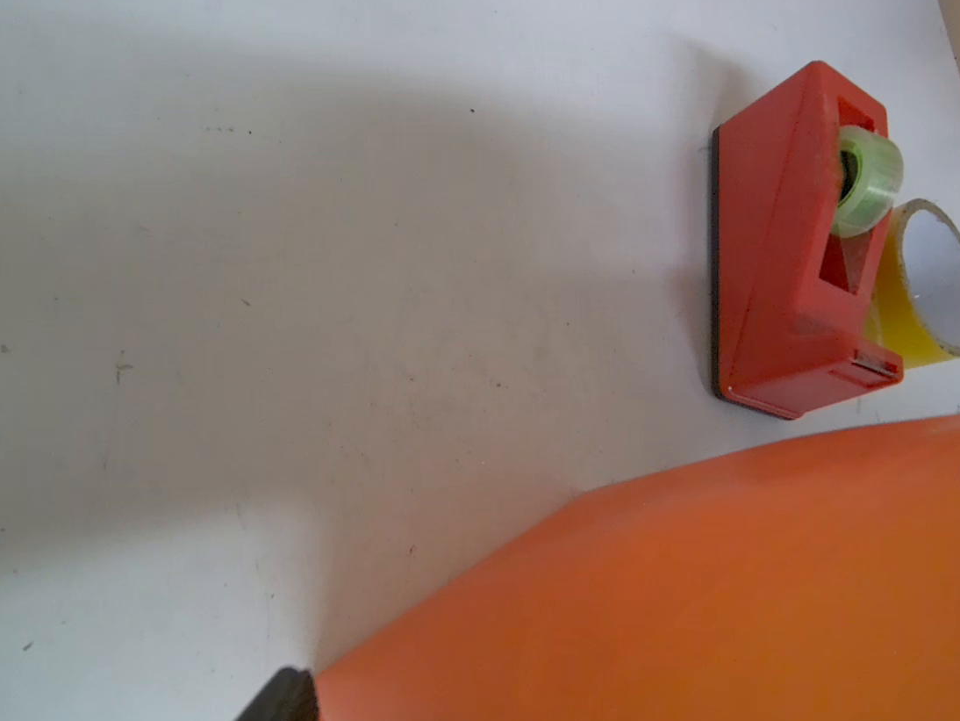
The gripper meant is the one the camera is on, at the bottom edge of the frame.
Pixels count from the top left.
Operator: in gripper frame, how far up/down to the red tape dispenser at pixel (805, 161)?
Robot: up by 4.5 centimeters
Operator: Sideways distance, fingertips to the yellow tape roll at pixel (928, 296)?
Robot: right by 24.6 centimeters
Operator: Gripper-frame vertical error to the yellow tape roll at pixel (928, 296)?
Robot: down by 2.7 centimeters
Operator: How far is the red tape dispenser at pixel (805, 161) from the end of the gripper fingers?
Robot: ~27.6 centimeters
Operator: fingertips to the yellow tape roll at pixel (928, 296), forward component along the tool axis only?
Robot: ~25.0 centimeters
